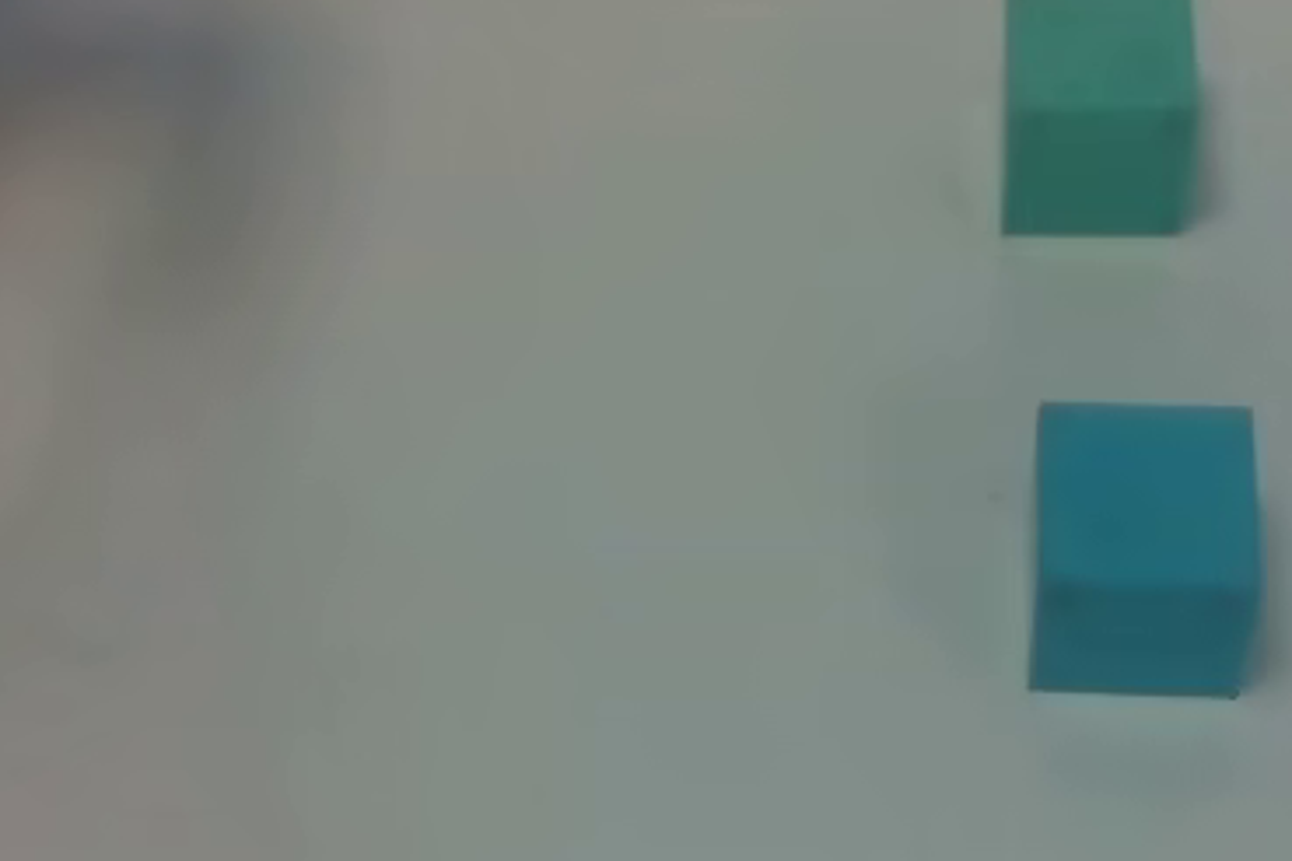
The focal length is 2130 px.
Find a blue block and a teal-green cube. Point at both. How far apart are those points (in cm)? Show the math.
Blue block: at (1150, 523), depth ≈ 38.1 cm
Teal-green cube: at (1104, 75), depth ≈ 44.9 cm
Difference across the image ≈ 9.6 cm
Depth difference = 44.9 − 38.1 = 6.8 cm
Total distance = √(difference across the image² + depth difference²) = √(9.6² + 6.8²) = 11.8 cm
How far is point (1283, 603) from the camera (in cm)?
41.4
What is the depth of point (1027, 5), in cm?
46.2
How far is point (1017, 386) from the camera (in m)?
0.449
